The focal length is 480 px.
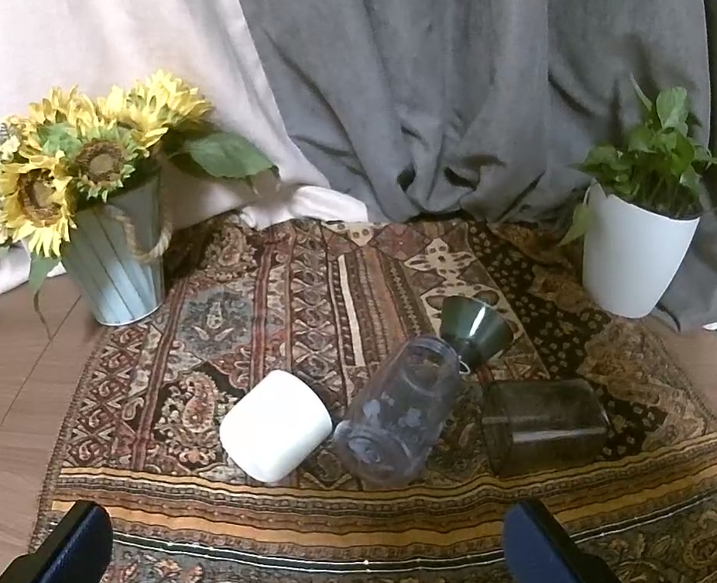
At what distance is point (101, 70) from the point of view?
1.526 feet

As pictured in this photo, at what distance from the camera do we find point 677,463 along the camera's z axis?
13.77 inches

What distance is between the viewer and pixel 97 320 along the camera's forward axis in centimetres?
51.8

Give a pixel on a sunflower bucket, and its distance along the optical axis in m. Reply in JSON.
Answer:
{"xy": [116, 261], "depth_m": 0.456}

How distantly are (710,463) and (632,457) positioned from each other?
9.6 cm

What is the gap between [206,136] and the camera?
50.4cm

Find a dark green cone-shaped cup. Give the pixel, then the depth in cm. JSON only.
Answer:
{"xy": [476, 323], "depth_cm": 42.8}

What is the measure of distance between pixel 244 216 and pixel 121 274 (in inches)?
8.29

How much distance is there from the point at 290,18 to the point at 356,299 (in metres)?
0.332

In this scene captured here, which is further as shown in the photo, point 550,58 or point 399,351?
point 550,58

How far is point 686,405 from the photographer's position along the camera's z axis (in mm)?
404

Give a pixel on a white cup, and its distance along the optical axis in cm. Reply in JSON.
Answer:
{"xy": [275, 424], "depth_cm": 32.5}

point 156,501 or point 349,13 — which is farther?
point 349,13

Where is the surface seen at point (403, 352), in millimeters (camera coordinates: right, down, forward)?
(36, 49, 382)

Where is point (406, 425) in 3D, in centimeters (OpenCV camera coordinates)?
(3.4, 9.3, 32.4)

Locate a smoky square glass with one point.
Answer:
(546, 428)

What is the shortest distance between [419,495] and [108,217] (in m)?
0.381

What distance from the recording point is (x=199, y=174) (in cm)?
55.5

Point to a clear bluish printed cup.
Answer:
[403, 420]

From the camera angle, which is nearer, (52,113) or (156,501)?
(156,501)

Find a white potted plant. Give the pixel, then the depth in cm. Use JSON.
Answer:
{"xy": [635, 253], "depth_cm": 47.1}

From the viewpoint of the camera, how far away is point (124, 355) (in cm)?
46.6

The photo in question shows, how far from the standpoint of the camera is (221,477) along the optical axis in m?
0.343
